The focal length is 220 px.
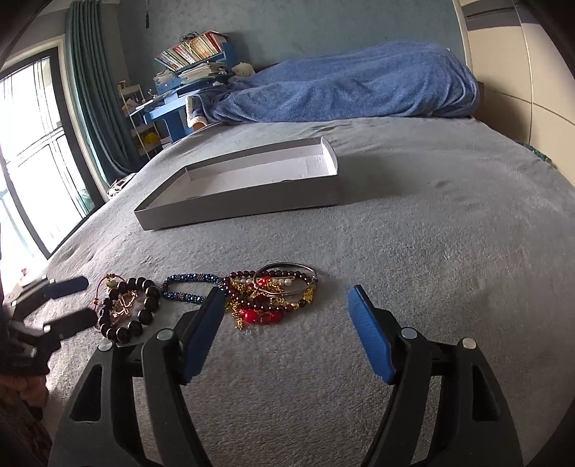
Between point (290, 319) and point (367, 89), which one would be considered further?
point (367, 89)

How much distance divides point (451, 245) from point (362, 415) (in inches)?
6.31

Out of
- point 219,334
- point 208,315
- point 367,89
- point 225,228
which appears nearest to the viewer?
point 208,315

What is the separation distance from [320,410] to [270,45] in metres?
1.932

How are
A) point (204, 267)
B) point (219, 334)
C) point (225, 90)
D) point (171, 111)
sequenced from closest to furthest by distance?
point (219, 334)
point (204, 267)
point (225, 90)
point (171, 111)

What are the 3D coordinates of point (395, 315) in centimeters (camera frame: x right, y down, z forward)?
(7.3, 5.3, 12.7)

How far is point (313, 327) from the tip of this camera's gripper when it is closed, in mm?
30

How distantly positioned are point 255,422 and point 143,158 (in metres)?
2.398

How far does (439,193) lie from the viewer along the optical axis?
8.89 inches

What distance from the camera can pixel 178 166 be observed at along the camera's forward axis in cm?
57.4

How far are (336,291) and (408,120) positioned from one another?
71.5 centimetres

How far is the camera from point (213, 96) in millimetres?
966

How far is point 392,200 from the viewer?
23.2cm

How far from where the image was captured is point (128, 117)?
1.523 meters

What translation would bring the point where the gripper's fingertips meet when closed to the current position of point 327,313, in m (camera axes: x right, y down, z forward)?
(0.028, 0.016, 0.013)

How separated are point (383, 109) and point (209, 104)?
2.688 ft

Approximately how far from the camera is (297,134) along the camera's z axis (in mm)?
563

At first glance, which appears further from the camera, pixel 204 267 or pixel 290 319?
pixel 204 267

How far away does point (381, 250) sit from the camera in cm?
17.7

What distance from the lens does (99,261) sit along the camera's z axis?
0.857 feet

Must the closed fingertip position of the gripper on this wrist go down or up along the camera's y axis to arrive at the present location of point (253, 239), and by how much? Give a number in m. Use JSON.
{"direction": "up", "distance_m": 0.033}

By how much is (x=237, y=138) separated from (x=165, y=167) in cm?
25.8

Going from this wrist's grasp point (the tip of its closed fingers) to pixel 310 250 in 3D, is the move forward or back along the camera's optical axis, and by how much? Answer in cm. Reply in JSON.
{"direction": "forward", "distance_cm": 6.8}

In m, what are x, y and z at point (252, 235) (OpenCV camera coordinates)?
(-0.034, 0.000, 0.232)

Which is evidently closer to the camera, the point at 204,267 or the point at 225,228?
the point at 204,267

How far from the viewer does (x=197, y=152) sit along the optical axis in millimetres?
651

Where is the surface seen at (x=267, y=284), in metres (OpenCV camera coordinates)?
(-0.013, 0.036, 0.161)
